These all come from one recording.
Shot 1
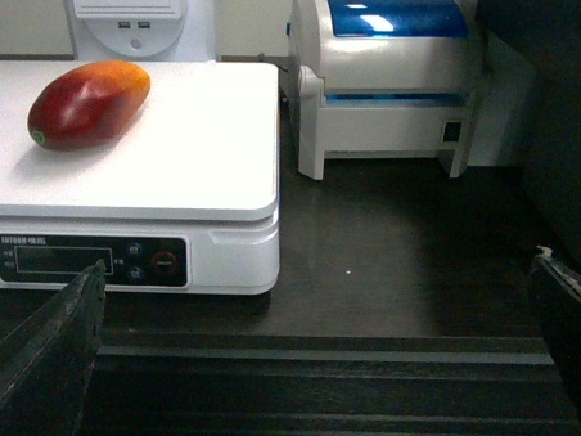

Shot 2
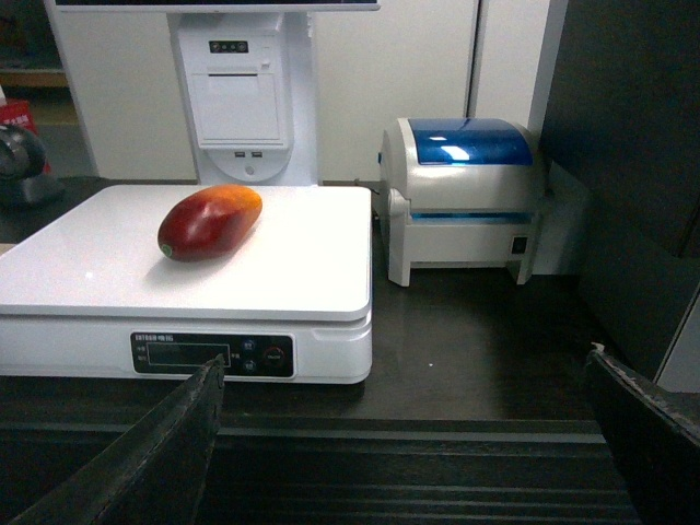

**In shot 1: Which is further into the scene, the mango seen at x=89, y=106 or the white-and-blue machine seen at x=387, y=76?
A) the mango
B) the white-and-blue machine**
B

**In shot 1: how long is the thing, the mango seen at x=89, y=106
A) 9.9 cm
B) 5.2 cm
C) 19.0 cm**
A

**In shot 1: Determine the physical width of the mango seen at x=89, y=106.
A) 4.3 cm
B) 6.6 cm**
B

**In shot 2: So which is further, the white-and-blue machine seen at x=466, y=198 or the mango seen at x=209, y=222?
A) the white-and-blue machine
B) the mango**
A

